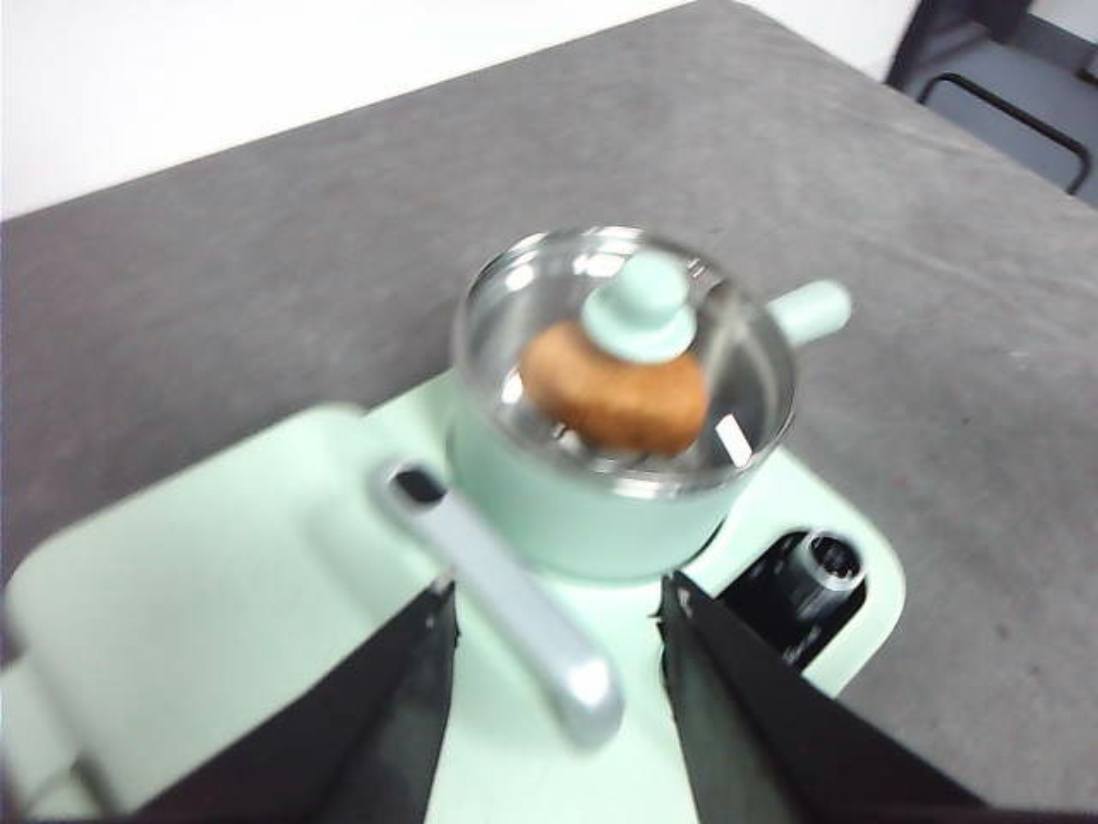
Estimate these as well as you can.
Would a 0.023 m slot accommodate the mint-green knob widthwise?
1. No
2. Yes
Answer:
1.
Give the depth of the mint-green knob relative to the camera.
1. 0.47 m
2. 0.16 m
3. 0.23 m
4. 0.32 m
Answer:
4.
